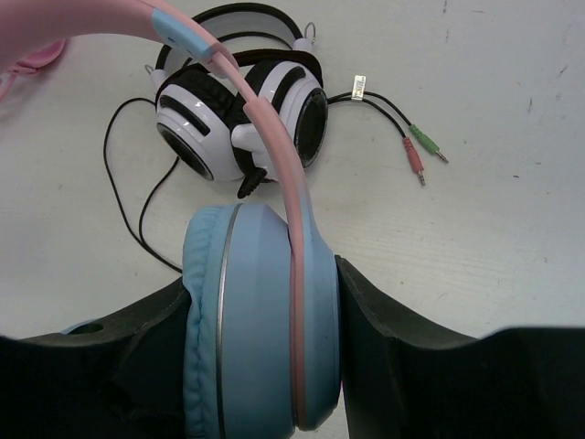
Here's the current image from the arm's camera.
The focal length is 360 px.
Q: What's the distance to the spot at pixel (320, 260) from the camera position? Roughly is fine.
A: 12 cm
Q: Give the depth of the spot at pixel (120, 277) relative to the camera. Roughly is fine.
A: 36 cm
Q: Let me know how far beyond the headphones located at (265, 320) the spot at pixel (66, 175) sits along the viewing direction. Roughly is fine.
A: 30 cm
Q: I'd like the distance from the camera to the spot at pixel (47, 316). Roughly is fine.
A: 36 cm
